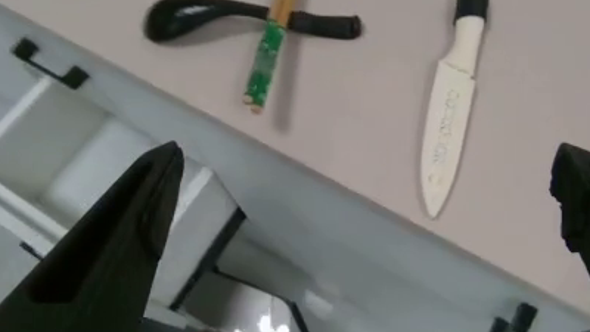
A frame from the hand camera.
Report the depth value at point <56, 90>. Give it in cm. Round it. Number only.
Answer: 74
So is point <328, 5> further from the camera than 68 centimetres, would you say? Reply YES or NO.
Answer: NO
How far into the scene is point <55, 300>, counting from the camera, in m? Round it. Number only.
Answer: 0.08
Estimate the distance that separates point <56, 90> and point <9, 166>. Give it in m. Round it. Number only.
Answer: 0.13
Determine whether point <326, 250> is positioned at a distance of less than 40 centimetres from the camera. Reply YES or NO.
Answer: NO
